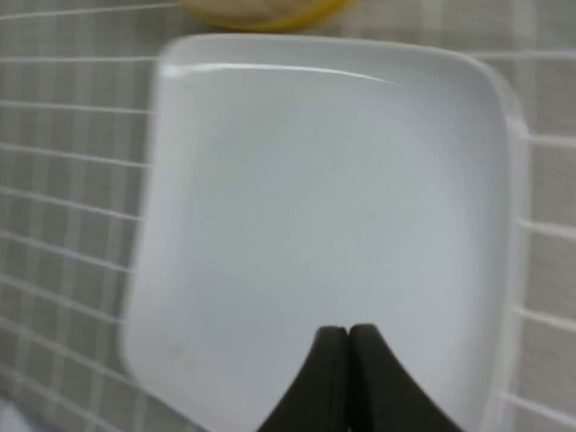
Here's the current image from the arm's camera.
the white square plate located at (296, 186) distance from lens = 362 mm
